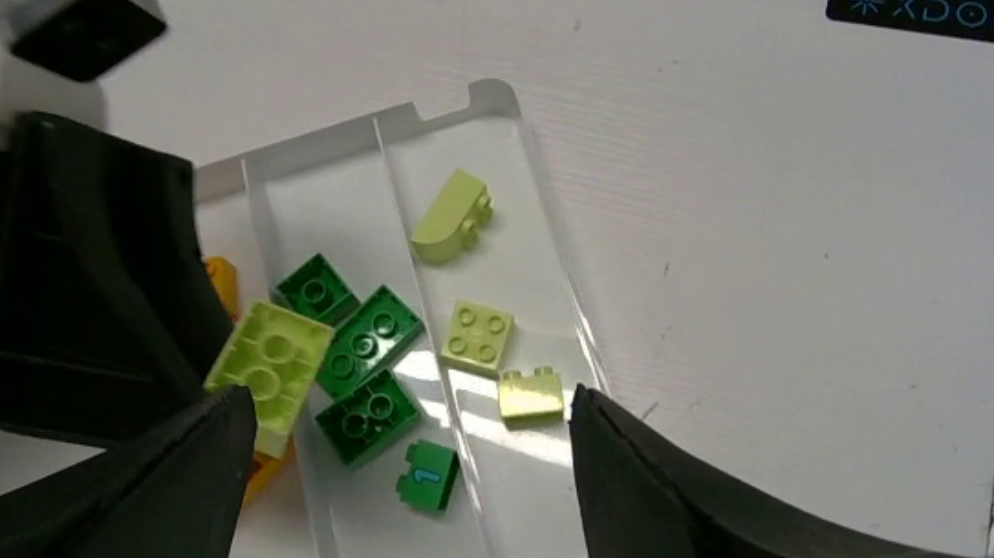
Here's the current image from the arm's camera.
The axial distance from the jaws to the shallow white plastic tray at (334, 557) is 60 millimetres.
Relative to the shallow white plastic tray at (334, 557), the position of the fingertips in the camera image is higher.
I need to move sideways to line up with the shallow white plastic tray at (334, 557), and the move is 50 millimetres left.
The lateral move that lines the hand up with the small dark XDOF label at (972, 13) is 307 millimetres right.
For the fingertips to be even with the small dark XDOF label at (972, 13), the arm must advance 313 millimetres.
